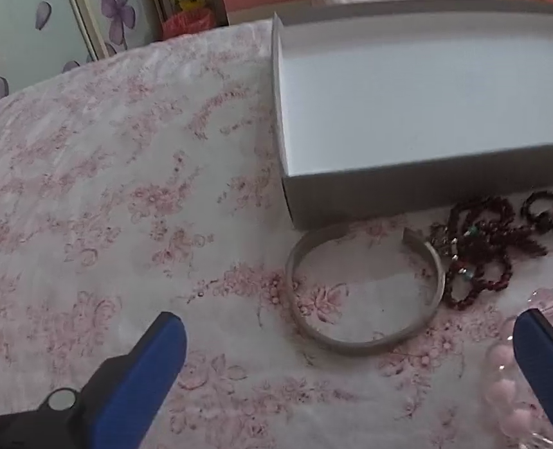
Measure point (160, 1) to point (42, 173), straight line.
A) 127.6 cm
B) 214.4 cm
C) 360.5 cm
D) 606.1 cm
B

Report the point-to-point distance between point (400, 2) and point (250, 257).
A) 41.9 cm
B) 16.1 cm
C) 26.0 cm
D) 67.6 cm
C

Tell me the distance from the viewpoint to point (250, 257).
A) 4.1 cm
B) 11.5 cm
C) 19.1 cm
D) 6.9 cm
C

Not the pixel distance, the real one: how far is point (100, 18) from point (69, 28)?
A) 8.3 cm
B) 5.0 cm
C) 22.7 cm
D) 13.7 cm
C

Looking at this photo, what's the depth of point (400, 2)?
A) 15.2 cm
B) 29.3 cm
B

What is the depth value of point (100, 18)?
A) 135.0 cm
B) 71.0 cm
A

Work out which of point (160, 1) and point (42, 173) is closer to the camera.
A) point (42, 173)
B) point (160, 1)
A

